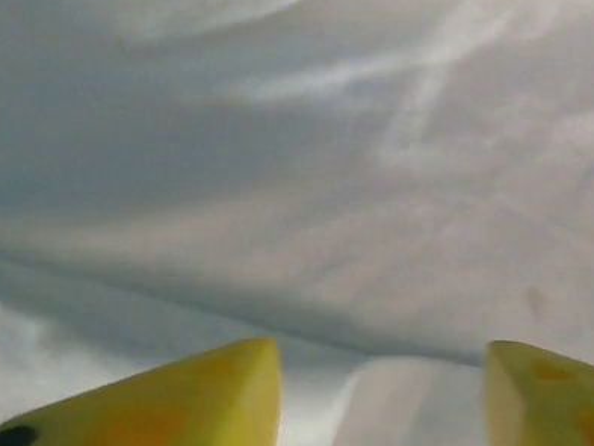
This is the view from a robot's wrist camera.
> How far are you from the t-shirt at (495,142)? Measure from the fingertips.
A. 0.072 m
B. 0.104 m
B. 0.104 m
